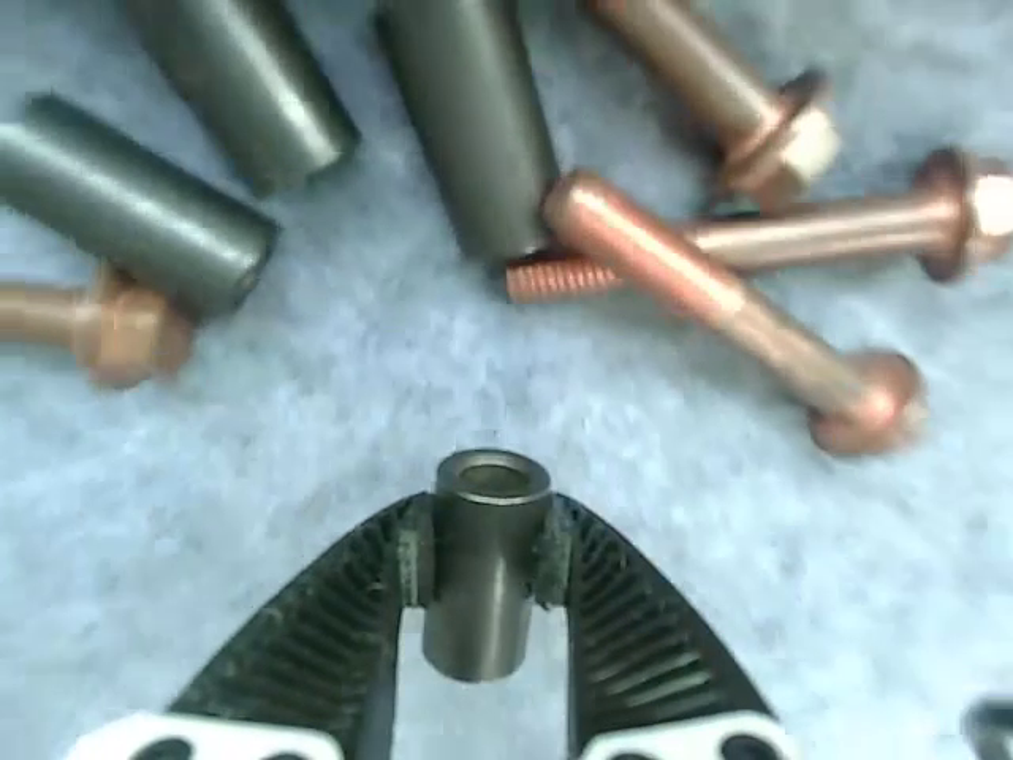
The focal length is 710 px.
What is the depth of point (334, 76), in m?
0.103
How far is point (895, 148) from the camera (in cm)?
10.9
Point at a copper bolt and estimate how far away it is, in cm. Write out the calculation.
Pixel: (124, 333)
Endpoints: (76, 359), (116, 274)
Size in pixels = sqrt((116 - 76)^2 + (359 - 274)^2) = 94 px
True size ≈ 1.5 cm
Distance = focal length * true size / size in pixels = 710 * 1.5 / 94 = 11.3 cm
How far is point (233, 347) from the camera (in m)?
0.123
